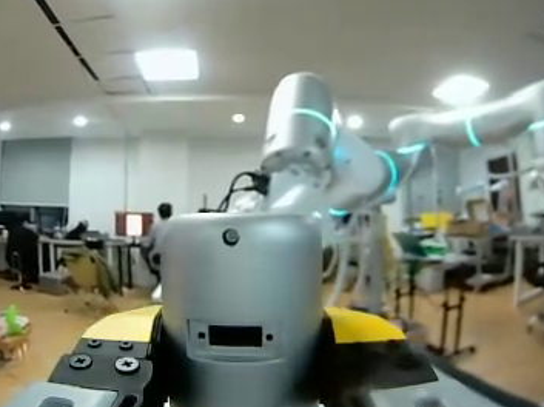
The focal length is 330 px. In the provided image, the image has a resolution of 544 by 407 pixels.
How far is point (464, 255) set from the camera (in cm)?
202.1

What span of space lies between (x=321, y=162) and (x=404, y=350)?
1.105 ft

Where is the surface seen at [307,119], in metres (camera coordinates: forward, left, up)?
(0.422, -0.048, 0.111)

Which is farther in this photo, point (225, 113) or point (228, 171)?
point (228, 171)

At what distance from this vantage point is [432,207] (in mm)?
4518

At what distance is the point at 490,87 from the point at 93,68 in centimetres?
485.7

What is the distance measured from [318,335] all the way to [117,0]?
8.373 feet

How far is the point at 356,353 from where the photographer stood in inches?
3.08

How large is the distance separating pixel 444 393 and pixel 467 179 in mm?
5440

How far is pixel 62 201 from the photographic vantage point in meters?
4.417

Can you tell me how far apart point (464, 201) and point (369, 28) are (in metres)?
2.890

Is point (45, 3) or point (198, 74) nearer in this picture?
point (45, 3)

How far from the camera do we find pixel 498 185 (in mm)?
4220

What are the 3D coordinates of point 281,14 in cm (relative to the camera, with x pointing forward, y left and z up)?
(227.8, -9.3, 148.6)

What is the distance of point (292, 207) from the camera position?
35.8 cm

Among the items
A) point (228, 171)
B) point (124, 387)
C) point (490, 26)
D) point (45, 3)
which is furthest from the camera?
point (228, 171)

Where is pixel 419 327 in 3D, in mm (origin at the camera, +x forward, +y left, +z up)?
(1907, -983, -840)

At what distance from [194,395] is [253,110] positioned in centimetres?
434.3

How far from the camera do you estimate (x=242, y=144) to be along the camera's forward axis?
193.84 inches

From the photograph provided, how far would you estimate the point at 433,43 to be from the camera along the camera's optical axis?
260.0cm

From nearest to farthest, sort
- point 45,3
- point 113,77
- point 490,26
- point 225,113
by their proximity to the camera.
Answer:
1. point 45,3
2. point 490,26
3. point 113,77
4. point 225,113

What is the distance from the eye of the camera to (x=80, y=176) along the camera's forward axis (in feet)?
14.762

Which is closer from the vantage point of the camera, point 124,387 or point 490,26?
point 124,387
